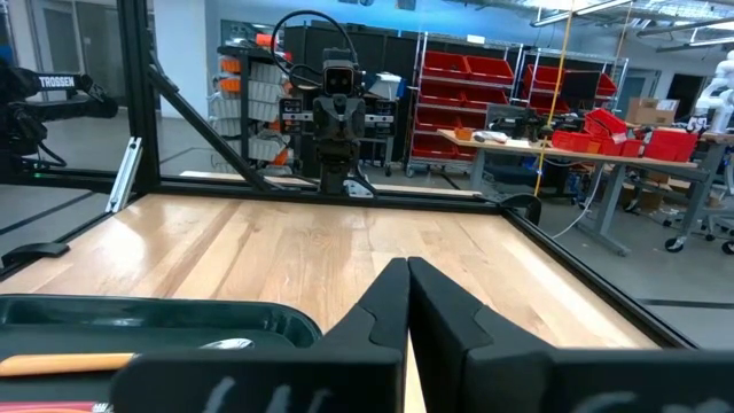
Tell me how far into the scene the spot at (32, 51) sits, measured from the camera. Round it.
Roughly 14 ft
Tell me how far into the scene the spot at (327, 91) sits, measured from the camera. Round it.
Roughly 2 ft
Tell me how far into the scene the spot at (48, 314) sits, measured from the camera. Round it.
Roughly 1 ft
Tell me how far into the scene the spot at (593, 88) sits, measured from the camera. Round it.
Roughly 11 ft
